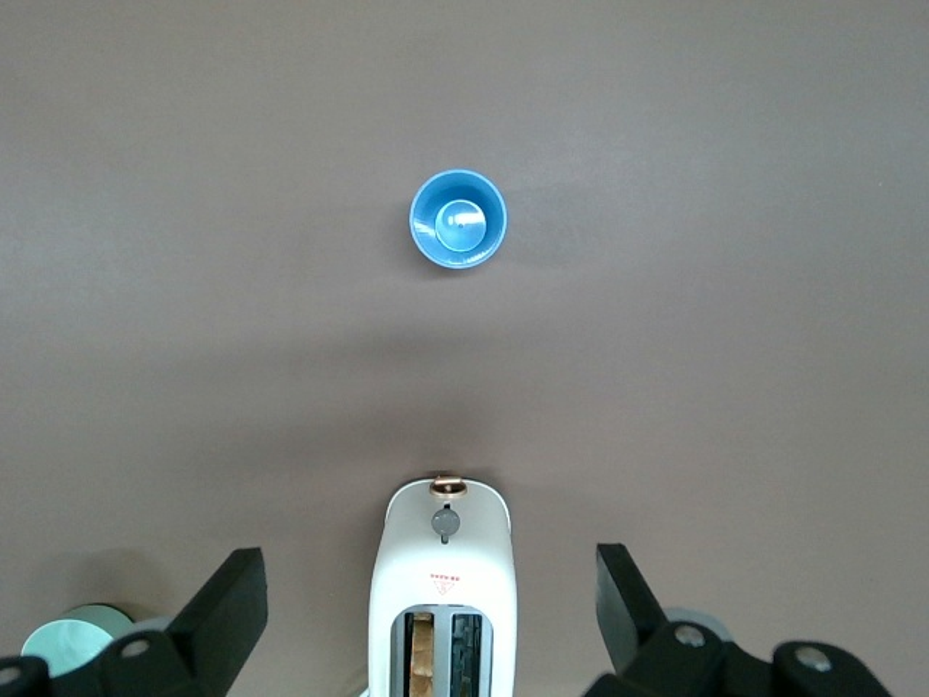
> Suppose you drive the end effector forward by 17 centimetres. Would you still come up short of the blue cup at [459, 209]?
Yes.
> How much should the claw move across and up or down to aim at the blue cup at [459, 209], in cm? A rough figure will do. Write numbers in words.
Right: one centimetre, up: fifteen centimetres.
